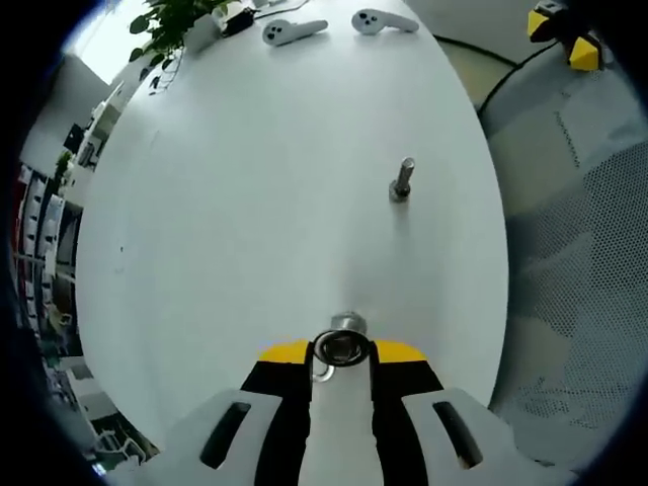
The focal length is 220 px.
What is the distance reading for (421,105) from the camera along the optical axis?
0.704ft

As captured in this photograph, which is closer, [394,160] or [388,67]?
[394,160]

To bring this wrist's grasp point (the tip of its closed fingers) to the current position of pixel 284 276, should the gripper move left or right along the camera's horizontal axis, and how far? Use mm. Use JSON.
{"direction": "left", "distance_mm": 49}

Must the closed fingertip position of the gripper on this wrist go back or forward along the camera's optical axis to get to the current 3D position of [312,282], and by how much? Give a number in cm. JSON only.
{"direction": "forward", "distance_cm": 7.4}

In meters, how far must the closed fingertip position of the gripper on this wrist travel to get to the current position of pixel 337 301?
0.068

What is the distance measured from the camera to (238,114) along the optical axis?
0.818ft

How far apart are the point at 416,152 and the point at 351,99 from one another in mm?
111

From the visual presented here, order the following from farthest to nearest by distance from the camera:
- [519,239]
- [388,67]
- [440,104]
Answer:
[388,67] → [440,104] → [519,239]

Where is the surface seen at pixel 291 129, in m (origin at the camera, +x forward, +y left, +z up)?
(0.230, 0.057, 0.143)

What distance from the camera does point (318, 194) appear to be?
8.29 inches

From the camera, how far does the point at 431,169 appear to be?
0.657 feet

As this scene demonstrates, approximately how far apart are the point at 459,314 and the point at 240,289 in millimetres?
222

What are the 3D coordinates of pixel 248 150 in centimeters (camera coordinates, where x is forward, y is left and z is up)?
(23.3, 11.1, 12.0)

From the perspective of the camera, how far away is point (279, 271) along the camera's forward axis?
0.666ft

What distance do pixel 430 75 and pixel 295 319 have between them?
0.375 m

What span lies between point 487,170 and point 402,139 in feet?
0.351

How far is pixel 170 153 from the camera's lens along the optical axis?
262 millimetres

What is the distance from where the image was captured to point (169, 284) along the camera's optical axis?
22.0 centimetres

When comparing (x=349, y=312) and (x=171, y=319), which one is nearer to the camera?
(x=349, y=312)

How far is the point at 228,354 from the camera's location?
196 mm

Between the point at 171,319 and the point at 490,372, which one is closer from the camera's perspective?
the point at 490,372

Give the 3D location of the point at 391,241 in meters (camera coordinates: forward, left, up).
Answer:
(0.195, -0.050, 0.004)

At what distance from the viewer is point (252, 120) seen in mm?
242

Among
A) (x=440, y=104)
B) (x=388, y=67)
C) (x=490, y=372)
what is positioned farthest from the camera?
(x=388, y=67)

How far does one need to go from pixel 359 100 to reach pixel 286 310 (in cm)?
25.9

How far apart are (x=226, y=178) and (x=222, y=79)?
27.1cm

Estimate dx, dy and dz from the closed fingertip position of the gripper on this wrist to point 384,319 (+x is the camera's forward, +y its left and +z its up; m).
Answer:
(0.060, -0.045, -0.016)
